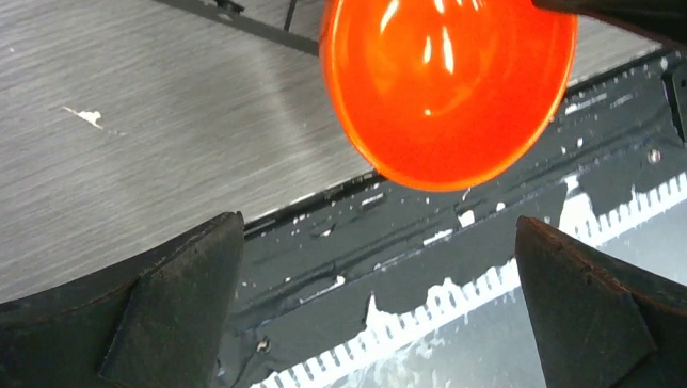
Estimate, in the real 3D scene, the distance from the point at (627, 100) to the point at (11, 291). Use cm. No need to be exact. approx 46 cm
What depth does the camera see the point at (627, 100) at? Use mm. 357 mm from the camera.
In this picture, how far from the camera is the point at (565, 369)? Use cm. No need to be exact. Depth: 11 cm.
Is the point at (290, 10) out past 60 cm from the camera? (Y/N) N
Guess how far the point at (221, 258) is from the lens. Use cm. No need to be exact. It's roughly 13 cm from the lens.
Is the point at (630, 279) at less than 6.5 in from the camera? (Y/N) Y
